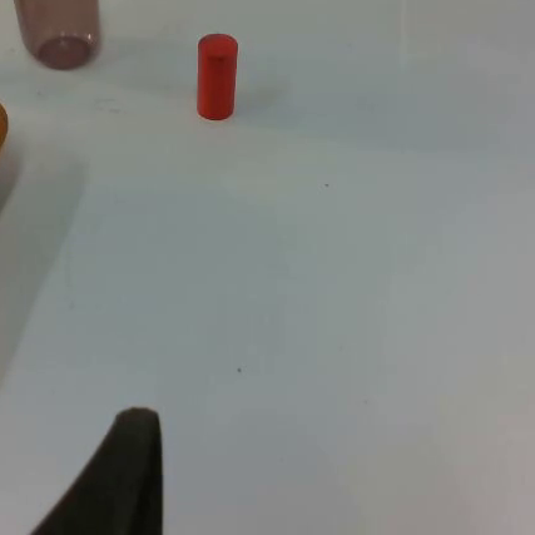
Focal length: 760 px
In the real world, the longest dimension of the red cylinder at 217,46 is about 6cm.
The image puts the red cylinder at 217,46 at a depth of 56cm.
